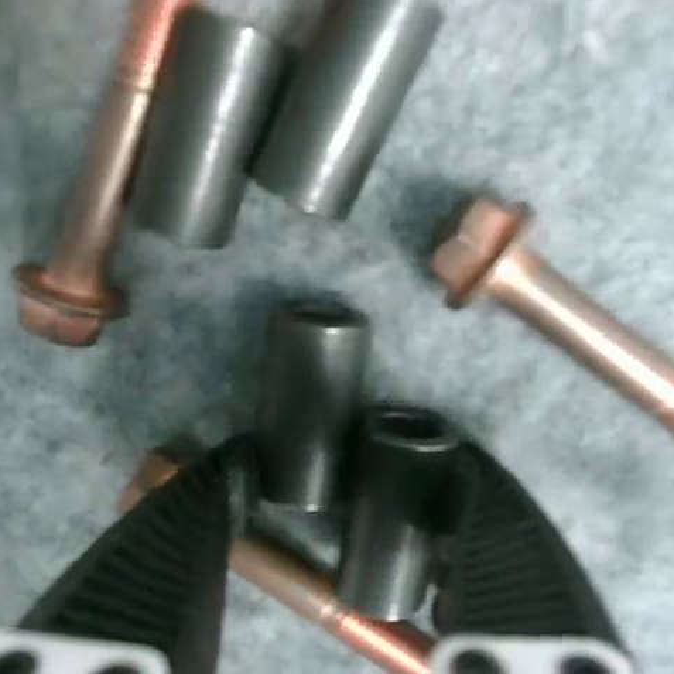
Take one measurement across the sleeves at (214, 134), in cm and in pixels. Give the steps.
Real span ≈ 1.8 cm
Opposite edges: (148, 110), (253, 148)
Apparent span = √((253 − 148)² + (148 − 110)²) = 112 px
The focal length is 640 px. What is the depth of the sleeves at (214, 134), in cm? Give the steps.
Distance from the camera = focal length × real span ÷ apparent span = 640 × 1.8 ÷ 112 = 10.3 cm
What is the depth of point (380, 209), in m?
0.106
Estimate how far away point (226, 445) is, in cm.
11.5
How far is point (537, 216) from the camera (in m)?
0.102
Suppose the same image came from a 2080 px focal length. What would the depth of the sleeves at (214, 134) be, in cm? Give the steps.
Distance from the camera = focal length × real span ÷ apparent span = 2080 × 1.8 ÷ 112 = 33.4 cm
